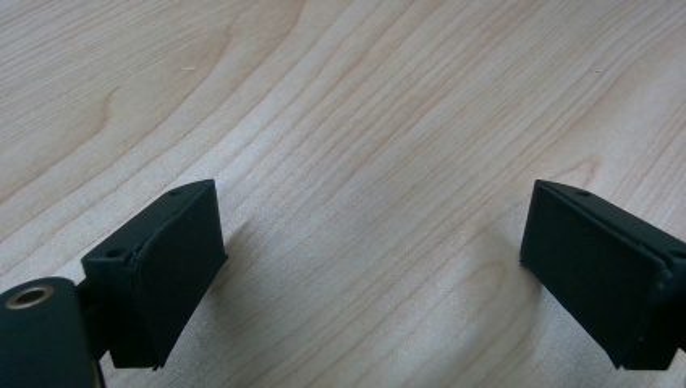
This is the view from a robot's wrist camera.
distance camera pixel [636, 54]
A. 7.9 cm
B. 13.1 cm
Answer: B
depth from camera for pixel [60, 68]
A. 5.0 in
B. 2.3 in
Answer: A
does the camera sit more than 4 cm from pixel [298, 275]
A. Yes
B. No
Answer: A
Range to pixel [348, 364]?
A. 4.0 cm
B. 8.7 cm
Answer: B
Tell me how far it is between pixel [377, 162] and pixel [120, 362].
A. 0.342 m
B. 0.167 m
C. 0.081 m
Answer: C
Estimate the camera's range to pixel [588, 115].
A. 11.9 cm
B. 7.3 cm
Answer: A
